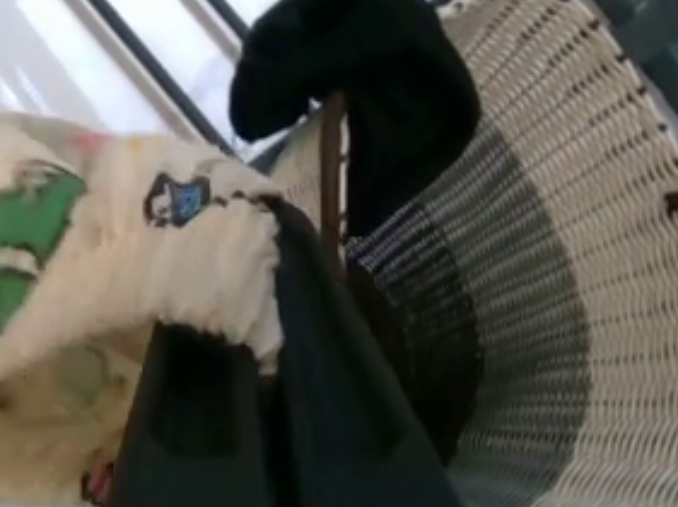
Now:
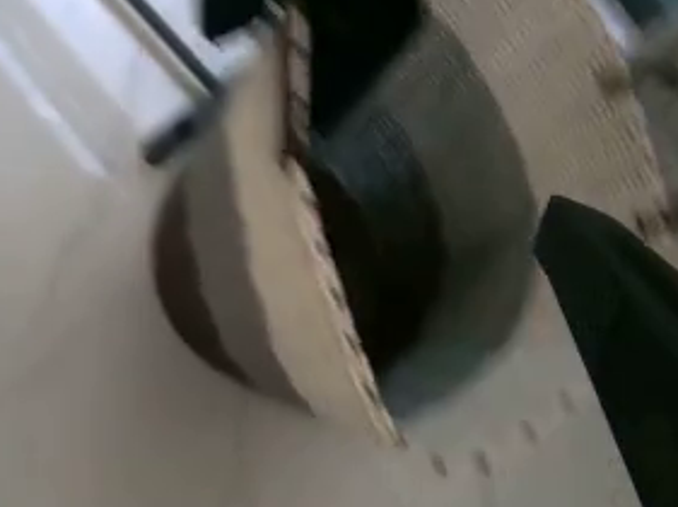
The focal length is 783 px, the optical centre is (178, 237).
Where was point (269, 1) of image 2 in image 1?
[310, 100]
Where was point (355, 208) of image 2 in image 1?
[384, 304]
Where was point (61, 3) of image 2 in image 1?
[85, 73]
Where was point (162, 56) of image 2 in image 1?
[187, 132]
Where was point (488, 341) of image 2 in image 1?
[530, 468]
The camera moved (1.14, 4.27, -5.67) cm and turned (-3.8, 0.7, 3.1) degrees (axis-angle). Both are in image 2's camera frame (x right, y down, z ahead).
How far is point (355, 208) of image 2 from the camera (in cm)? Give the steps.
In image 1: (384, 304)
Lens distortion: small
With the camera's turn undone = (384, 304) rotated by (3.8, -0.7, -3.1) degrees = (375, 241)
Parallax in y = 241 − 208 = 33 px
Pixels from centre = 241 − 237 = 4 px
Depth = (focal length × move down − pixels from centre × move ahead) / parallax = (783 × 4.27 − 4 × (-5.67)) / 33 = (3343.41 − (-22.68)) / 33 = 3366.09 / 33 = 102.0 cm
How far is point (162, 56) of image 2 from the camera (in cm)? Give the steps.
In image 1: (187, 132)
Lens distortion: small
With the camera's turn undone = (187, 132) rotated by (3.8, -0.7, -3.1) degrees = (170, 79)
Parallax in y = 79 − 56 = 23 px
Pixels from centre = 79 − 237 = -158 px
Depth = (focal length × move down − pixels from centre × move ahead) / parallax = (783 × 4.27 − (-158) × (-5.67)) / 23 = (3343.41 − 895.86) / 23 = 2447.55 / 23 = 106.4 cm
